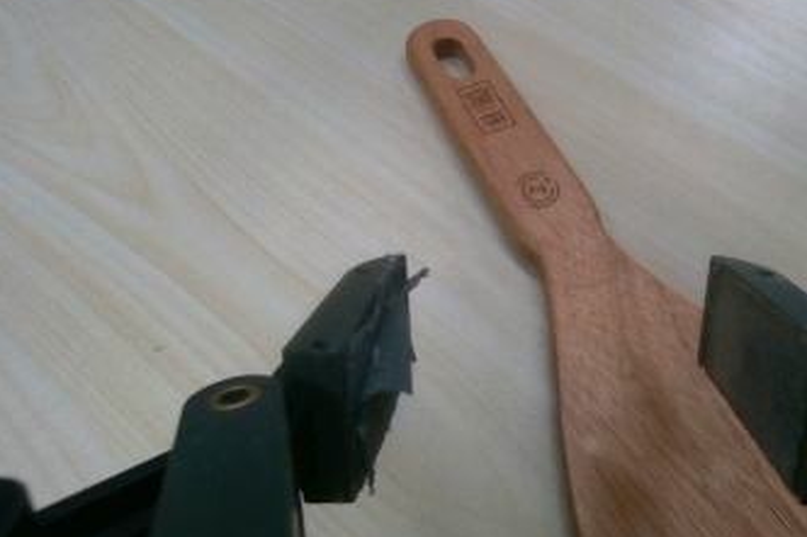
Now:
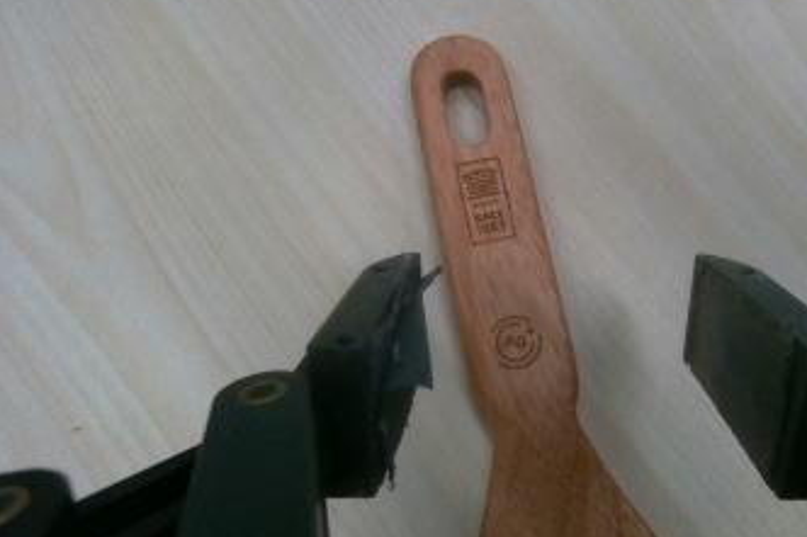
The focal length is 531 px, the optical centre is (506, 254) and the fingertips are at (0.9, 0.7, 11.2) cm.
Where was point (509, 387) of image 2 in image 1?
[542, 219]
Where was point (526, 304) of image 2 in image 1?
[537, 163]
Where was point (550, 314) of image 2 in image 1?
[558, 166]
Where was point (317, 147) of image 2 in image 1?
[340, 111]
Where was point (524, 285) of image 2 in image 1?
[532, 152]
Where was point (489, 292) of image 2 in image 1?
[506, 161]
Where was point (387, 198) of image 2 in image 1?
[405, 133]
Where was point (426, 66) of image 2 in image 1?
[418, 39]
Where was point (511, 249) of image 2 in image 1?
[515, 131]
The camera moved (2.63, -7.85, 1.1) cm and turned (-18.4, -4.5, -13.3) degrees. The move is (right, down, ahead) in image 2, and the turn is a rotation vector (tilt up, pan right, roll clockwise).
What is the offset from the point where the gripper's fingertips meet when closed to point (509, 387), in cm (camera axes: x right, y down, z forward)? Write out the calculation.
Match in image 1: (542, 219)
Lens distortion: small
Corrected for the turn = (542, 219) rotated by (18.4, 4.5, 13.3) degrees = (617, 54)
Disparity in y = 54 - 387 = -333 px
Pixels from centre = 54 - 254 = -200 px
Depth = (focal length × move down - pixels from centre × move ahead) / disparity = (531 × (-7.85) - (-200) × 1.1) / (-333) = (-4168.35 - (-220)) / (-333) = -3948.35 / (-333) = 11.9 cm
Right of the camera = (x - centre x) × depth / focal length = (509 - 506) × 11.9 / 531 = 0.1 cm
Down from the camera = (y - centre y) × depth / focal length = (387 - 254) × 11.9 / 531 = 3.0 cm
Offset = (right, down, depth) - fingertips = (0.1, 3.0, 11.9) - (0.9, 0.7, 11.2) = (-0.8, 2.3, 0.7) cm
Between the fingers? no
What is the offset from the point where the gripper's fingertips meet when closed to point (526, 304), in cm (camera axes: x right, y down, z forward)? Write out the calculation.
Match in image 1: (537, 163)
Lens distortion: small
Corrected for the turn = (537, 163) rotated by (18.4, 4.5, 13.3) degrees = (629, -13)
Disparity in y = -13 - 304 = -317 px
Pixels from centre = -13 - 254 = -267 px
Depth = (focal length × move down - pixels from centre × move ahead) / disparity = (531 × (-7.85) - (-267) × 1.1) / (-317) = (-4168.35 - (-293.7)) / (-317) = -3874.65 / (-317) = 12.2 cm
Right of the camera = (x - centre x) × depth / focal length = (526 - 506) × 12.2 / 531 = 0.5 cm
Down from the camera = (y - centre y) × depth / focal length = (304 - 254) × 12.2 / 531 = 1.1 cm
Offset = (right, down, depth) - fingertips = (0.5, 1.1, 12.2) - (0.9, 0.7, 11.2) = (-0.4, 0.4, 1.0) cm
Between the fingers? maybe
